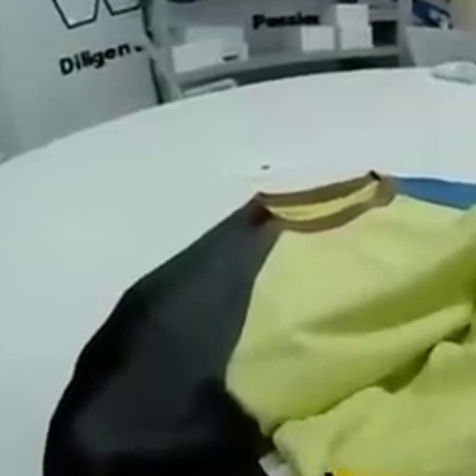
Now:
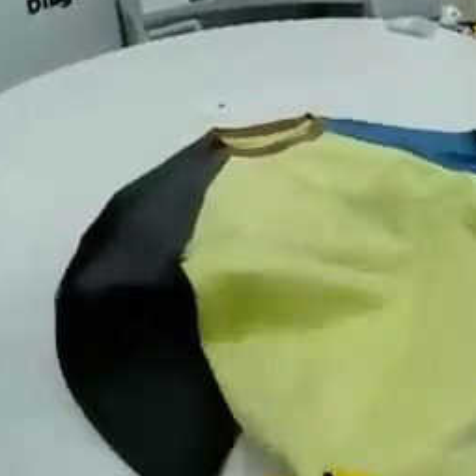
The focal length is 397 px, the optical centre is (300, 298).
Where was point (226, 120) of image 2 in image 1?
[272, 184]
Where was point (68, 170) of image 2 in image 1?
[82, 248]
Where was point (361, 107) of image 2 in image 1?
[428, 163]
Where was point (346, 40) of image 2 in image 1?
[392, 91]
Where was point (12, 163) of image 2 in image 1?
[23, 234]
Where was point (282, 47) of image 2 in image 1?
[327, 100]
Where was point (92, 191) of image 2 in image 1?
[108, 277]
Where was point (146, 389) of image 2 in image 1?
out of view
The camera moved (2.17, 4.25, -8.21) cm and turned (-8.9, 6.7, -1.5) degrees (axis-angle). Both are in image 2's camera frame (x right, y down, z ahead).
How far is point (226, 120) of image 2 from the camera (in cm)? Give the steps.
Same point in image 1: (272, 184)
Lens distortion: too large to triangulate
Depth by eye ≈ 45.5 cm
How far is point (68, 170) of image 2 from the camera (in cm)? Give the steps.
Same point in image 1: (82, 248)
Lens distortion: too large to triangulate
Depth by eye ≈ 38.3 cm
